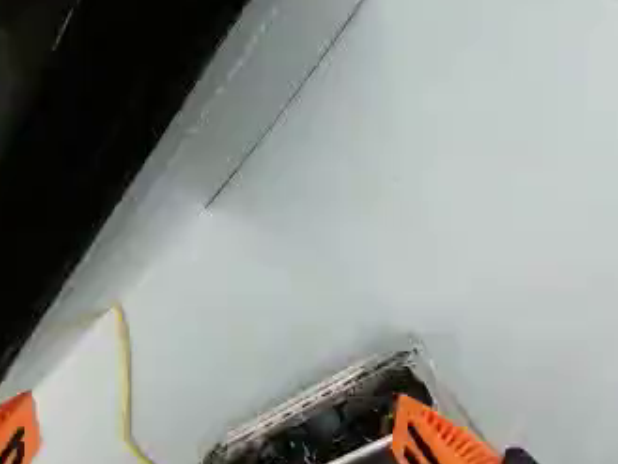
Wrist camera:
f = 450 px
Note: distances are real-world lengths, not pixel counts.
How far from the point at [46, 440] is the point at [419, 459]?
48.0 inches
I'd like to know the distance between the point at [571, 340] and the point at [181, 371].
32.0 inches
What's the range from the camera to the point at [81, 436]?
39.7 inches
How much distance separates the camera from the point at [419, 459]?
6.3 inches
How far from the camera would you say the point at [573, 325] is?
38.8 inches
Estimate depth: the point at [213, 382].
38.6 inches
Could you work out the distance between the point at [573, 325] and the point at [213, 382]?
29.4 inches
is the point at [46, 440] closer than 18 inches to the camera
No
